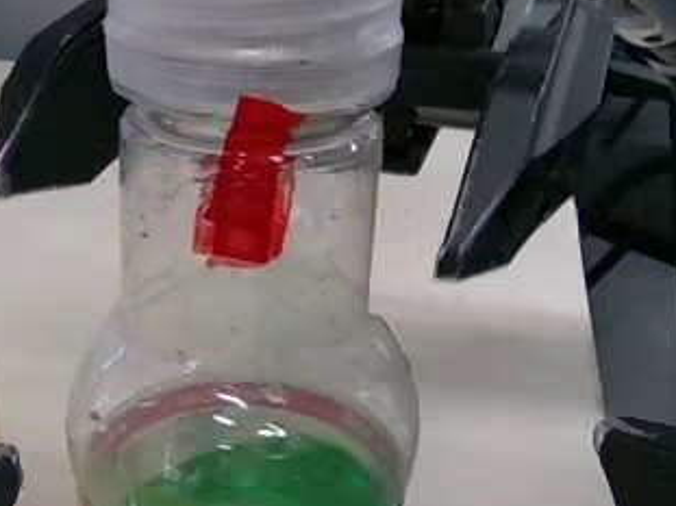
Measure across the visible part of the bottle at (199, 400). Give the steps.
True span ≈ 6.2 cm
Opposite edges: (70, 400), (416, 400)
Span in pixels = 416 − 70 = 346 px
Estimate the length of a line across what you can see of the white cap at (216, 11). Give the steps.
True span ≈ 3.9 cm
Opposite edges: (109, 11), (401, 11)
Span in pixels = 401 − 109 = 292 px
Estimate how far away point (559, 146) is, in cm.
12.8
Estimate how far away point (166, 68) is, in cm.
11.2
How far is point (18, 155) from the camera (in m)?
0.152
